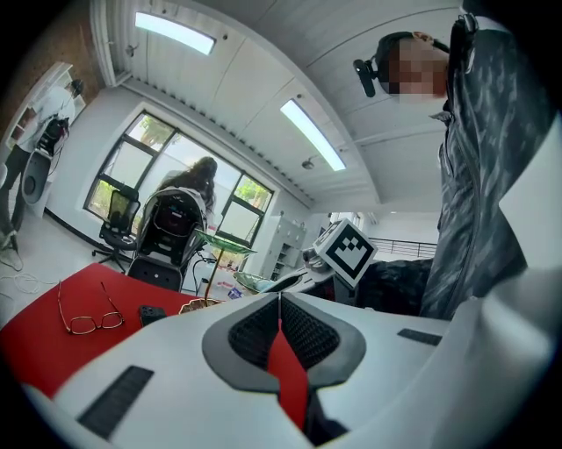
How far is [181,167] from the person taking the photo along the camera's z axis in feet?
7.145

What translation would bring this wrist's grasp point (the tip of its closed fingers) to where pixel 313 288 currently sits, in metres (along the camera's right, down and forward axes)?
(0.035, 0.026, 0.046)

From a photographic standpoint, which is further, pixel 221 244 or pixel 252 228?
pixel 252 228

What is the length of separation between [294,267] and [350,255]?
2856 mm

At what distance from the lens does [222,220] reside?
9.061 ft

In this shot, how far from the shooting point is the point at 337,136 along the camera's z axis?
1.669 meters

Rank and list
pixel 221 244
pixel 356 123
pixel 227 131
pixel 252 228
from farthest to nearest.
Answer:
pixel 252 228
pixel 227 131
pixel 356 123
pixel 221 244

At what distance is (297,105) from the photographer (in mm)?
1135

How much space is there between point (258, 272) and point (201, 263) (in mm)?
1099

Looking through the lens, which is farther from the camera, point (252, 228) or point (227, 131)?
point (252, 228)

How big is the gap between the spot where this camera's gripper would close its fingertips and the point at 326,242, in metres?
0.080

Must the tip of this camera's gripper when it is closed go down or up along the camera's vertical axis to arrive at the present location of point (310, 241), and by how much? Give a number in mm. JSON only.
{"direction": "down", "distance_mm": 398}

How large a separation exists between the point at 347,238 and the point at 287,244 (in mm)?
2818

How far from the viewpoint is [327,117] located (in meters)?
1.449

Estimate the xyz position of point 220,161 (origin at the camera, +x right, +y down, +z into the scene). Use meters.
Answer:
(-1.314, -1.438, 2.659)

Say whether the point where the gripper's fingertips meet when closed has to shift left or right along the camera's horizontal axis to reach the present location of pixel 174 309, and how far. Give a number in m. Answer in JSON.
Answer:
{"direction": "left", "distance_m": 0.344}

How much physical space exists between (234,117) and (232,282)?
3.087 meters

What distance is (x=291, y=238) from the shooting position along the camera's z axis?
299.3 centimetres

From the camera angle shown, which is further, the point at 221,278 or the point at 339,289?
the point at 221,278

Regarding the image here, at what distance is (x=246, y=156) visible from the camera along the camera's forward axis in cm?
257.1

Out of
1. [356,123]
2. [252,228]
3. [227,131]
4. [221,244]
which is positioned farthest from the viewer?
[252,228]

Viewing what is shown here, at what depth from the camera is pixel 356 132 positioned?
4.869ft

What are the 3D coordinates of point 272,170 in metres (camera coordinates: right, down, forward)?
(-0.163, -1.304, 2.980)

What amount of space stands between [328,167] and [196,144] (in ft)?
9.177

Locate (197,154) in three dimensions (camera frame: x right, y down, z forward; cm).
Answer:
(-174.1, -150.7, 234.2)

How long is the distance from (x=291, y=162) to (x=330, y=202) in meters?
1.563

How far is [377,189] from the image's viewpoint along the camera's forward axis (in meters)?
2.146
